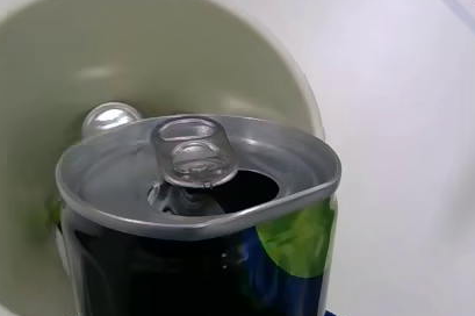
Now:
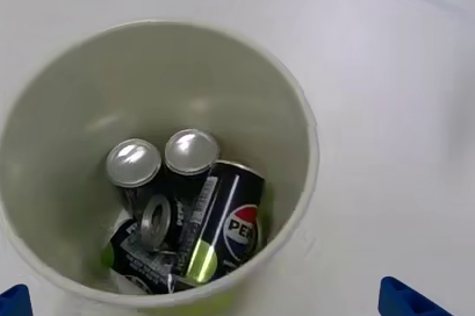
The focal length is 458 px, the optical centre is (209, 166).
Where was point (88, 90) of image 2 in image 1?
[85, 36]
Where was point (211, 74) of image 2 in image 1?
[230, 67]
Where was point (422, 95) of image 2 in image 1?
[445, 147]
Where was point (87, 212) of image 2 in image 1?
[49, 162]
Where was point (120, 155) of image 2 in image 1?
[99, 118]
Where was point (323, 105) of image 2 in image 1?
[340, 121]
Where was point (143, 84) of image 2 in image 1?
[150, 48]
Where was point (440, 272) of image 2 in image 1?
out of view
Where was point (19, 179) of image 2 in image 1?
out of view
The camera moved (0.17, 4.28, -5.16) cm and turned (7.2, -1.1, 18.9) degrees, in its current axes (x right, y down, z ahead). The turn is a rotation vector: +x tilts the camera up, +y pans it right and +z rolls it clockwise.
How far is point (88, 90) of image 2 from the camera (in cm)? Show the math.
In image 1: (85, 36)
Lens distortion: small
Without the rotation = (85, 36) rotated by (-7.2, 1.1, -18.9) degrees = (72, 140)
Shift in y = 140 - 90 = 50 px
Pixels from centre = 140 - 166 = -26 px
Depth = (focal length * move down - pixels from centre * move ahead) / shift = (458 * 4.28 - (-26) * (-5.16)) / 50 = (1960.24 - 134.16) / 50 = 1826.08 / 50 = 36.5 cm
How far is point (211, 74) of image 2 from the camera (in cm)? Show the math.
In image 1: (230, 67)
Lens distortion: small
Without the rotation = (230, 67) rotated by (-7.2, 1.1, -18.9) degrees = (215, 122)
Shift in y = 122 - 74 = 48 px
Pixels from centre = 122 - 166 = -44 px
Depth = (focal length * move down - pixels from centre * move ahead) / shift = (458 * 4.28 - (-44) * (-5.16)) / 48 = (1960.24 - 227.04) / 48 = 1733.2 / 48 = 36.1 cm
